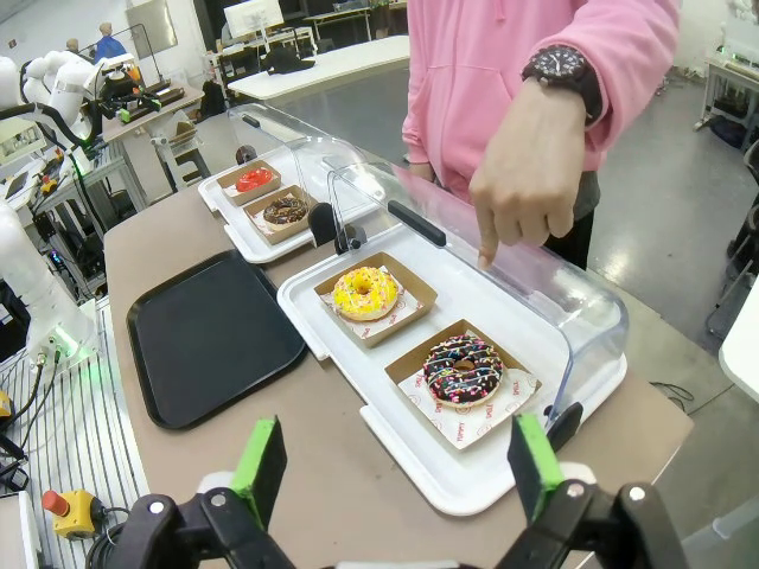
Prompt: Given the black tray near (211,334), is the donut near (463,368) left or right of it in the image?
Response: right

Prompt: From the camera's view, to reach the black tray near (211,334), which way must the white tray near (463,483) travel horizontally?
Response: left

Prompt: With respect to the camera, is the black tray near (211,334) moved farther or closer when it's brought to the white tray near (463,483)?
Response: closer

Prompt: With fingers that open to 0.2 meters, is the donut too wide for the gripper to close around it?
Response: no

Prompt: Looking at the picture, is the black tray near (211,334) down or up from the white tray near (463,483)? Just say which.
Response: up

